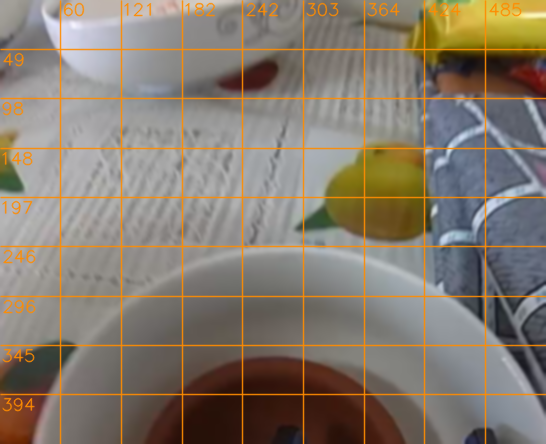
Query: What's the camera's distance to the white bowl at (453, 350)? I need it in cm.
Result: Around 11.3 cm
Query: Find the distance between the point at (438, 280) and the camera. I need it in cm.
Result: Around 18.3 cm
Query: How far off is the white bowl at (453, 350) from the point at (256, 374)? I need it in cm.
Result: Around 5.3 cm
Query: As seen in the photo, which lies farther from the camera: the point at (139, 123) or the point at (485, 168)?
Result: The point at (139, 123)
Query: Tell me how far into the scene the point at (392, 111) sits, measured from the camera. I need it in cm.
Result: Around 28.2 cm
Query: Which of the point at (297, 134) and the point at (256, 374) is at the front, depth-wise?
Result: The point at (256, 374)
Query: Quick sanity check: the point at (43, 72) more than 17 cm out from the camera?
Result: Yes
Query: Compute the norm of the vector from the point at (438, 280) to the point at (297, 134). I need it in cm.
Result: Around 11.8 cm
